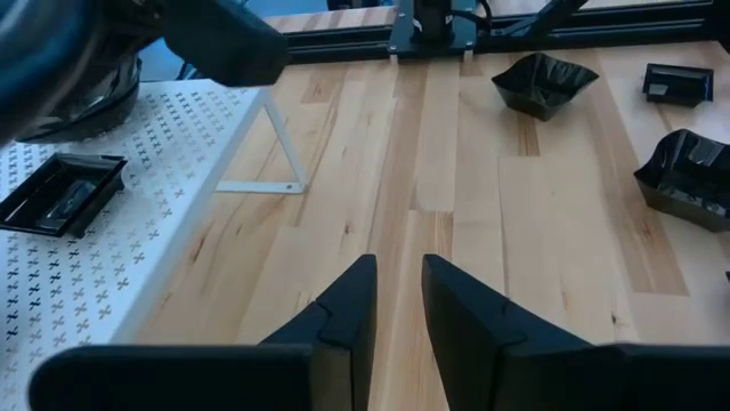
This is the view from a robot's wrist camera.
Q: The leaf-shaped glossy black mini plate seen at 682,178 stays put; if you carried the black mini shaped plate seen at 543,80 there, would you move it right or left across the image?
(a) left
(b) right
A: b
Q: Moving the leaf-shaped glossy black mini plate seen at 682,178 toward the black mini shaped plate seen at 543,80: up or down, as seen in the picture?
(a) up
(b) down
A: a
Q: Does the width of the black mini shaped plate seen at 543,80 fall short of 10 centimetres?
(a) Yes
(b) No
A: a
